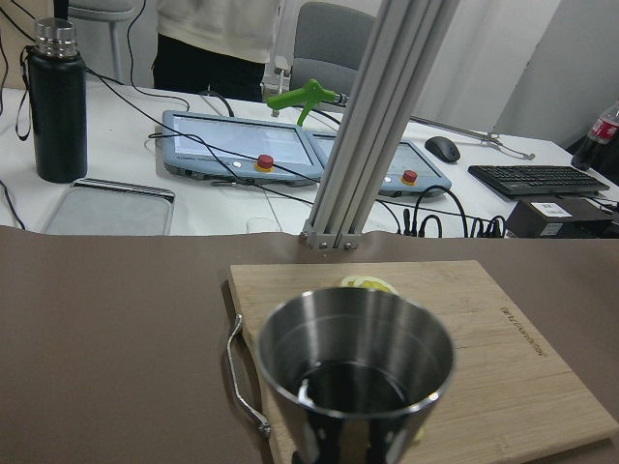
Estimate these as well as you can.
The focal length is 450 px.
How far from the camera would you say the point at (483,370) is in millimeters? A rough figure will do.
About 429 mm
Is the point at (86,278) located more distant from the camera compared to the point at (39,36)? Reply YES or NO.
NO
Along the viewing direction, how far away is the point at (165,39) in millimeters? A rough figure will do.
About 1334 mm
Estimate how far from the lens the point at (501,373) is. Use millimeters. A rough figure will do.
About 431 mm
Straight-line distance, the point at (467,94) to the point at (86,278) in millimeters? A rough figure will do.
About 2347 mm
